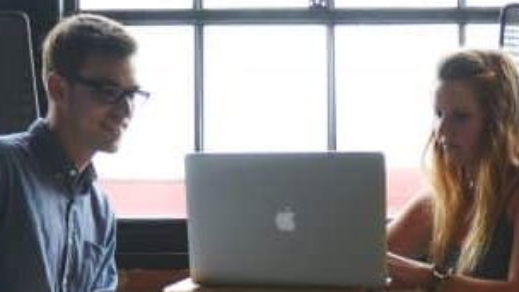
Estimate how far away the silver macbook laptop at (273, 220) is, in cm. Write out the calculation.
Edge pixels: (187, 219), (386, 219)
Physical span ≈ 35.3 cm
Span in the image = 386 - 187 = 199 px
Focal length ≈ 1100 px
Depth = focal length · physical span / span in the image = 1100 · 35.3 / 199 = 195.1 cm
